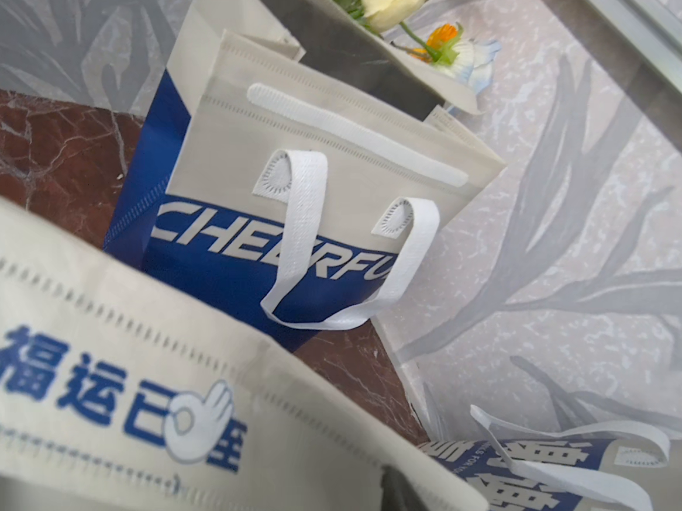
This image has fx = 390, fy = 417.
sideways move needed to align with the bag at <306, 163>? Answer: Right: 0.006 metres.
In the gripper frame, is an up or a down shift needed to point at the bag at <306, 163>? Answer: Up.
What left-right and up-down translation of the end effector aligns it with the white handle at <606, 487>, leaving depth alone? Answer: Right: 0.181 metres, down: 0.123 metres.
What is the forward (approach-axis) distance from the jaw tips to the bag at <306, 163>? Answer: About 0.140 metres.
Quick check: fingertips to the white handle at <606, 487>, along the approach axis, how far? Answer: About 0.087 metres.
